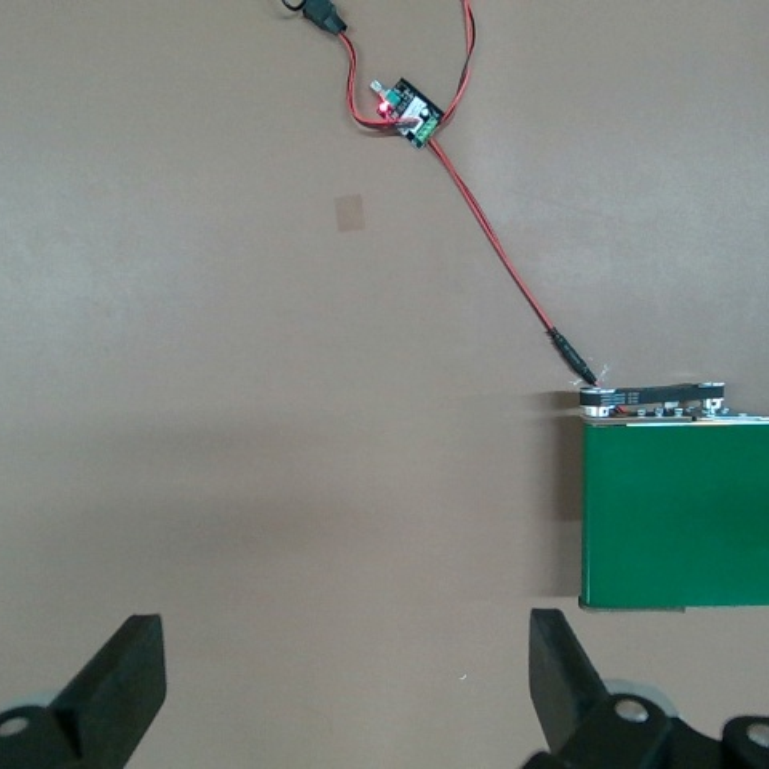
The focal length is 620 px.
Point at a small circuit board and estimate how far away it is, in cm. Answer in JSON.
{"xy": [404, 104], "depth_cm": 51.7}
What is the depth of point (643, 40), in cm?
50.8
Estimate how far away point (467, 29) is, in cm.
51.3
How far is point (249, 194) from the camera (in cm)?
54.0
